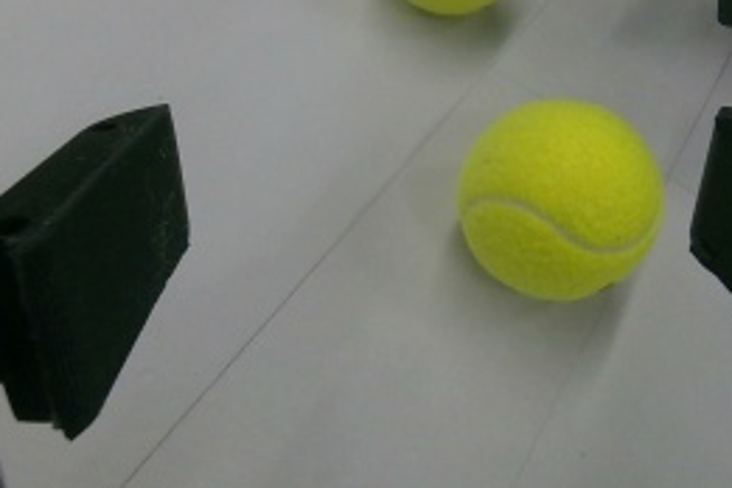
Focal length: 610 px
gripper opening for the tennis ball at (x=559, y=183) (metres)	0.062
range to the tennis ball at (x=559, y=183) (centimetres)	17.5
